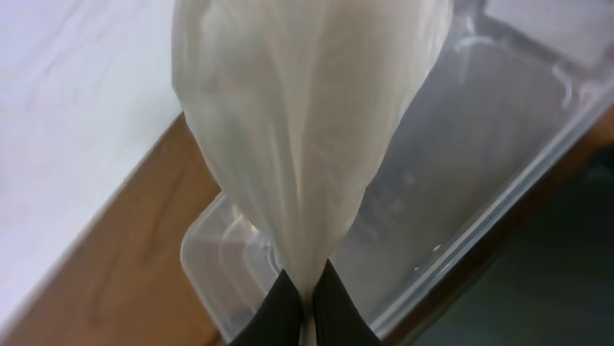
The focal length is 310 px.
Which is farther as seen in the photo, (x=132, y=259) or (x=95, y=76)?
(x=132, y=259)

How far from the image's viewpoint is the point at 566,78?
23.3 cm

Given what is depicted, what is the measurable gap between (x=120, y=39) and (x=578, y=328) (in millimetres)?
446

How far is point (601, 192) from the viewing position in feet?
0.72

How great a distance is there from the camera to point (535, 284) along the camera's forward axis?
0.715 ft

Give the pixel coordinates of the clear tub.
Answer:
(460, 162)

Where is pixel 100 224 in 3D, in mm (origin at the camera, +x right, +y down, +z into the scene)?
(-270, 70, 409)

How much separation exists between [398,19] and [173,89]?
0.882 feet

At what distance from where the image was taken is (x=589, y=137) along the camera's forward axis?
0.23 meters

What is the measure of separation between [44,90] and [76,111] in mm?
34

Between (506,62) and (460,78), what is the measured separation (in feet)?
0.12

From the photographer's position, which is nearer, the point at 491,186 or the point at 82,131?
the point at 491,186

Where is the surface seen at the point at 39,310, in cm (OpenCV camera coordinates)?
(-35.0, 18.4, 40.9)

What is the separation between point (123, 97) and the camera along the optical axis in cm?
34.3

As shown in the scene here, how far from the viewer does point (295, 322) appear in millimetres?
66

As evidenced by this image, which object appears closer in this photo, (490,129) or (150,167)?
(490,129)

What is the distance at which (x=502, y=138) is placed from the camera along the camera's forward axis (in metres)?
0.24

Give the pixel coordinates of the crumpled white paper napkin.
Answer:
(307,125)

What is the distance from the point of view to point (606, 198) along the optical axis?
0.22 m
